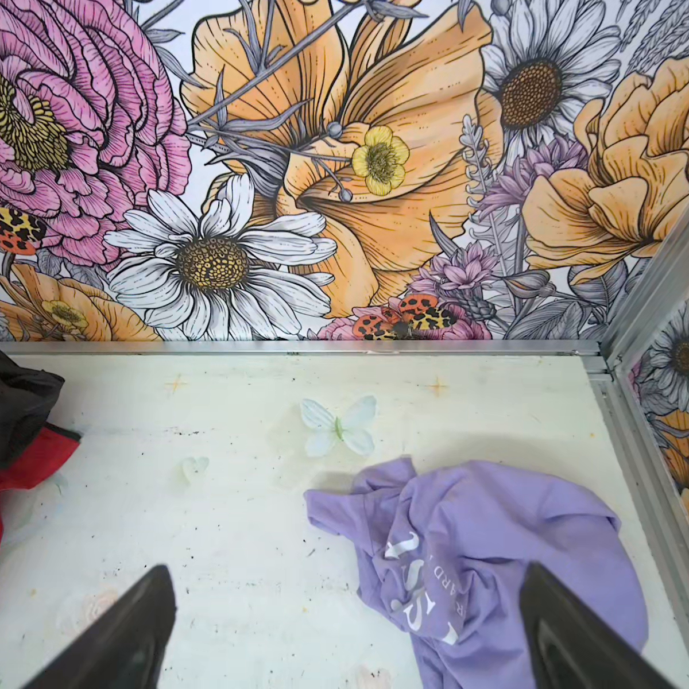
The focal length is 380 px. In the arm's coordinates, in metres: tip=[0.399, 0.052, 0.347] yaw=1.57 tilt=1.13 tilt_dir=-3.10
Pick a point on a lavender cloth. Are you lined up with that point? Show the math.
Lavender cloth: pixel (450, 532)
Where the gripper would land if lowered vertically: (371, 661)
Error right in the image: about 0.077 m
Error up in the image: about 0.083 m
Image right, in the arm's axes = (cos(yaw), sin(yaw)) = (cos(1.57), sin(1.57)) = (0.001, 1.000)
Image up, in the arm's axes = (-sin(yaw), cos(yaw)) = (-1.000, 0.001)
Move = error right * image right + error up * image up = 0.077 * (0.001, 1.000) + 0.083 * (-1.000, 0.001) = (-0.083, 0.077) m
Target = tip + move = (0.399, 0.052) + (-0.083, 0.077) = (0.316, 0.129) m
Length of the move = sqrt((-0.083)^2 + 0.077^2) = 0.113 m
Lined up (within 0.02 m)? 0.113 >= 0.02, so no
